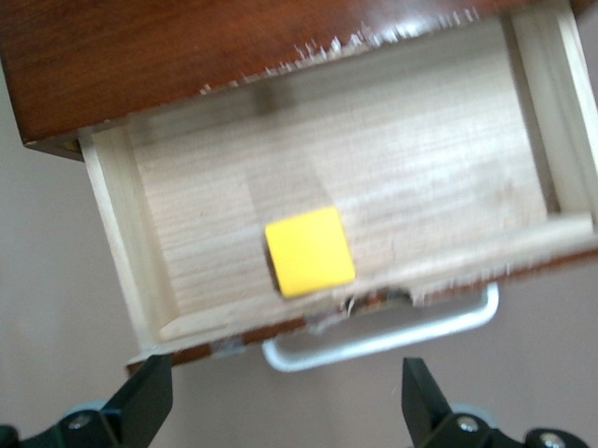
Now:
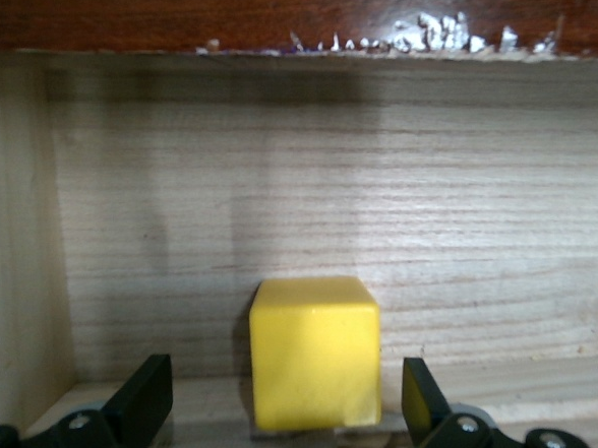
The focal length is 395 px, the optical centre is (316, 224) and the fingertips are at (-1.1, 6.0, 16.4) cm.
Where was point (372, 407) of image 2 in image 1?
[349, 272]
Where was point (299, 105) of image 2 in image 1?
[272, 111]
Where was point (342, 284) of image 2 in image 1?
[323, 211]
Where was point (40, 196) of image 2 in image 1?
[139, 202]
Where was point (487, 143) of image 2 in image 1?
[397, 100]
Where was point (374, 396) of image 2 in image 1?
[349, 265]
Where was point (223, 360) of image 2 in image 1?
[265, 281]
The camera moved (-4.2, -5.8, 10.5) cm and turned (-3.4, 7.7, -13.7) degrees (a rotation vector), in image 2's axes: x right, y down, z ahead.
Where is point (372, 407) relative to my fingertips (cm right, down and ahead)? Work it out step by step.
Match in image 1: (349, 272)
Lens distortion: small
With the camera's turn undone = (349, 272) rotated by (3.4, -7.7, 13.7) degrees = (287, 249)
Parallax in y = 249 - 407 = -158 px
Pixels from centre = 249 - 224 = 25 px
Depth = (focal length · move down - pixels from centre · move ahead) / parallax = (395 · (-5.8) - 25 · 10.5) / (-158) = (-2291 - 262.5) / (-158) = -2553.5 / (-158) = 16.2 cm
Right of the camera = (x - centre x) · depth / focal length = (372 - 316) · 16.2 / 395 = 2.3 cm
Down from the camera = (y - centre y) · depth / focal length = (407 - 224) · 16.2 / 395 = 7.5 cm
From the fingertips = (right, down, depth) - fingertips = (2.3, 7.5, 16.2) - (-1.1, 6.0, 16.4) = (3.4, 1.5, -0.2) cm
If I closed now, would that point be between the fingertips? maybe
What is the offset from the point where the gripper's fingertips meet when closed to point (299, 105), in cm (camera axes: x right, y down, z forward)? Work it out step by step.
Match in image 1: (272, 111)
Lens distortion: small
With the camera's turn undone = (272, 111) rotated by (3.4, -7.7, 13.7) degrees = (249, 69)
Parallax in x = 249 - 299 = -50 px
Pixels from centre = 249 - 316 = -67 px
Depth = (focal length · move right - pixels from centre · move ahead) / parallax = (395 · (-4.2) - (-67) · 10.5) / (-50) = (-1659 - (-703.5)) / (-50) = -955.5 / (-50) = 19.1 cm
Right of the camera = (x - centre x) · depth / focal length = (299 - 316) · 19.1 / 395 = -0.8 cm
Down from the camera = (y - centre y) · depth / focal length = (105 - 224) · 19.1 / 395 = -5.8 cm
From the fingertips = (right, down, depth) - fingertips = (-0.8, -5.8, 19.1) - (-1.1, 6.0, 16.4) = (0.3, -11.8, 2.7) cm
If I closed now, would that point be between the fingertips? no
